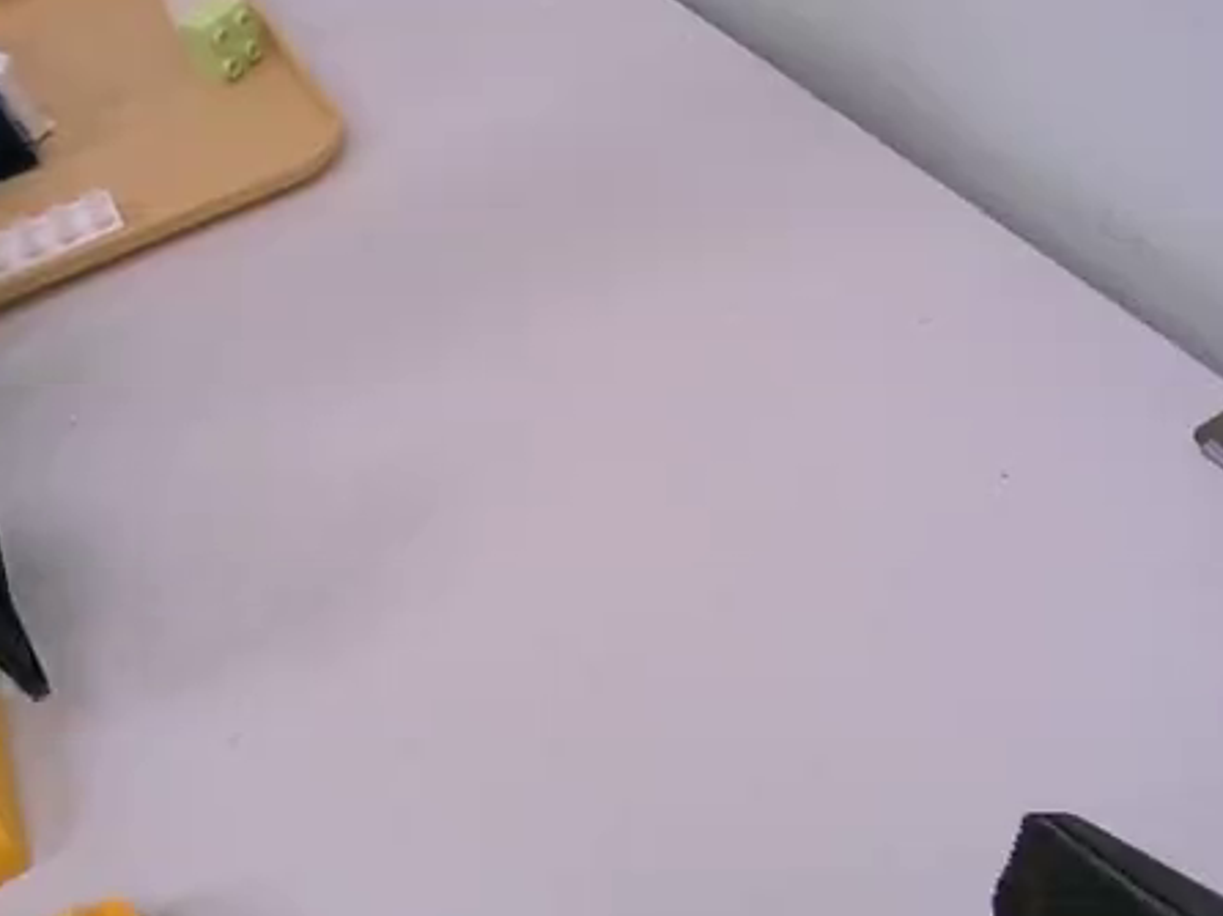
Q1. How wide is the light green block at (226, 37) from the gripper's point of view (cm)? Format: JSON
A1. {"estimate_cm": 3.8}

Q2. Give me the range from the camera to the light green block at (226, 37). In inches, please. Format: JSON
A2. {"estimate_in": 20.7}

